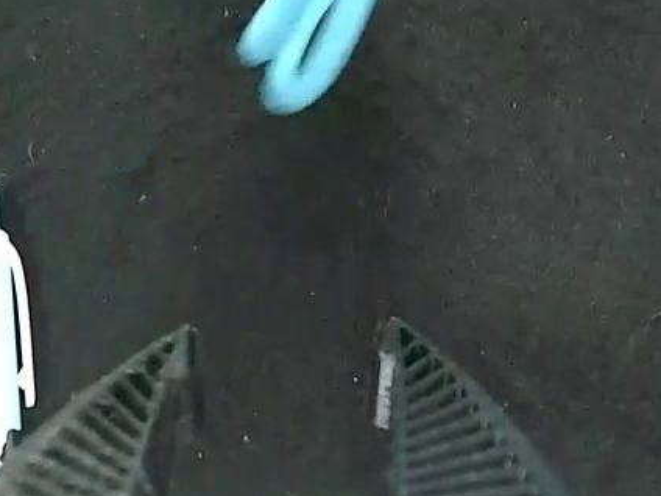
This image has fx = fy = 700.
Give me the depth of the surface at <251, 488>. around 181 millimetres
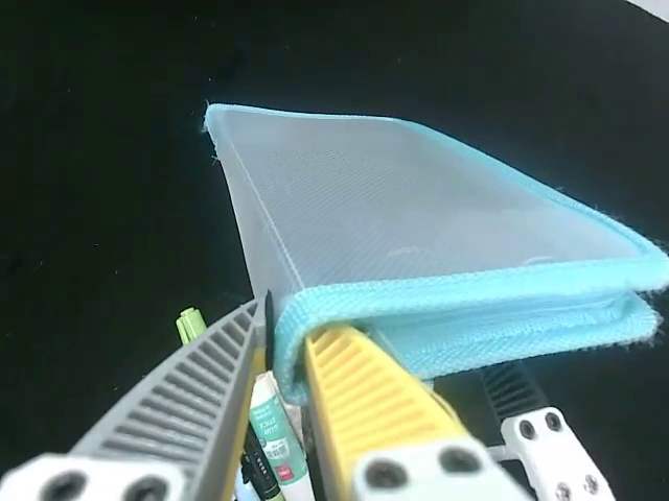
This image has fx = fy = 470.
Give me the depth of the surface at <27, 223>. around 272 millimetres
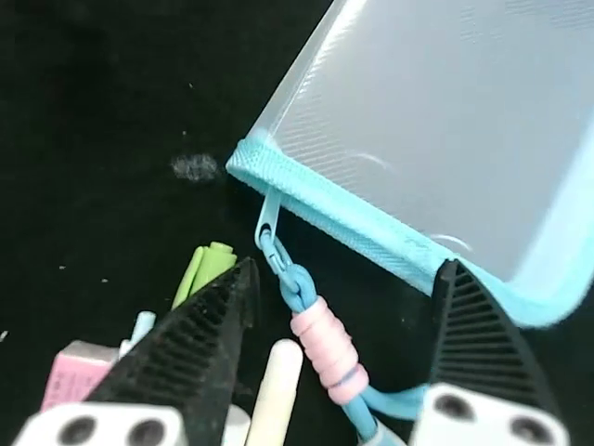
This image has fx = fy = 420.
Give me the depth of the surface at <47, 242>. around 143 millimetres
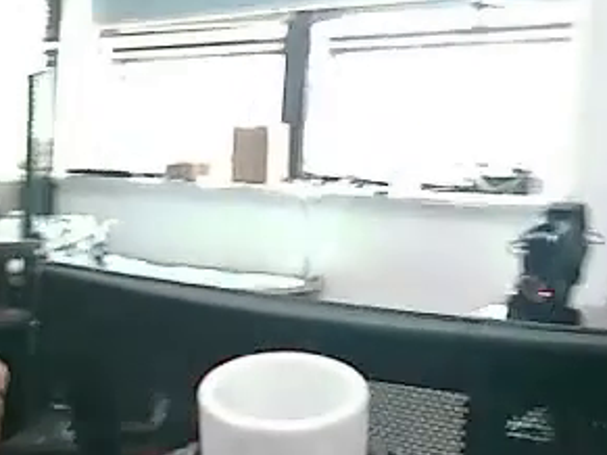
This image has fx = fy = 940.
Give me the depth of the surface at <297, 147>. around 2835 millimetres
